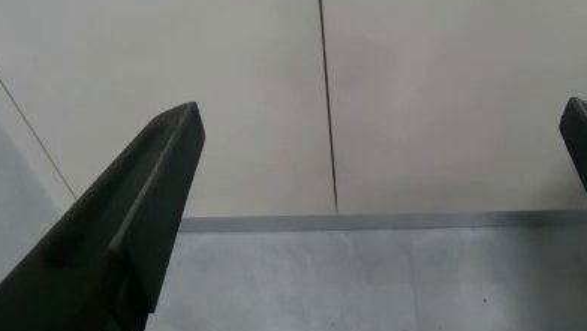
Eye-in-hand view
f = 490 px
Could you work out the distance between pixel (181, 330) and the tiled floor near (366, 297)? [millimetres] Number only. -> 285
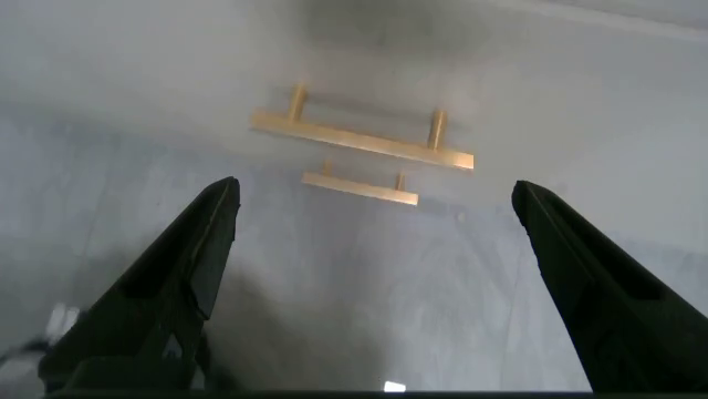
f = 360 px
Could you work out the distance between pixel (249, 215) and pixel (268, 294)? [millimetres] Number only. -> 147
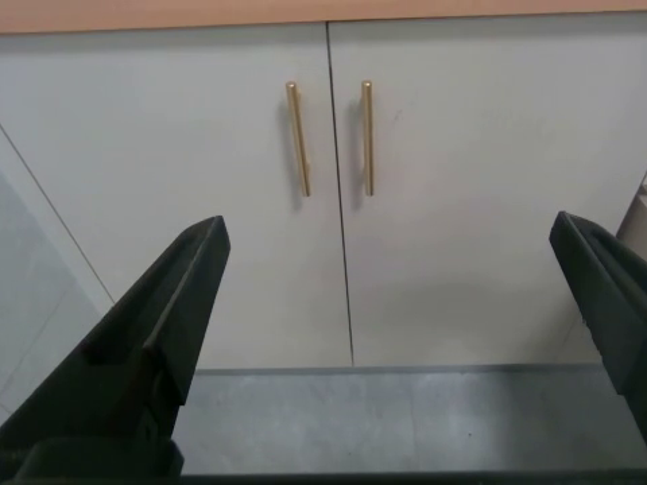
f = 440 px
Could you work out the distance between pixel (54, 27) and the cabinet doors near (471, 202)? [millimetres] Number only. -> 496
